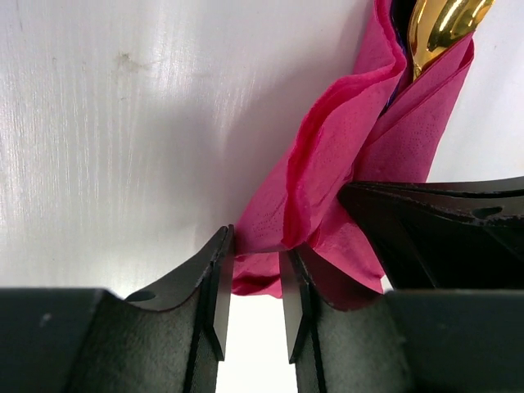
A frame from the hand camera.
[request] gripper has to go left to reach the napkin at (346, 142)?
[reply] No
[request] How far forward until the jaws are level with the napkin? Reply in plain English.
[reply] 2.1 cm more.
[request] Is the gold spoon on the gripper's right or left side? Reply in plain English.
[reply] My answer: right.
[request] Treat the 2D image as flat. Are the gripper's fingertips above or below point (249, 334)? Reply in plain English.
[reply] The gripper's fingertips appear above point (249, 334) in the 2D image.
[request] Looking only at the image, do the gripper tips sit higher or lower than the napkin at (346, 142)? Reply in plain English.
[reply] The gripper tips are lower in the image.
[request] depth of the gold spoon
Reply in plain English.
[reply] It's 15.1 cm away.
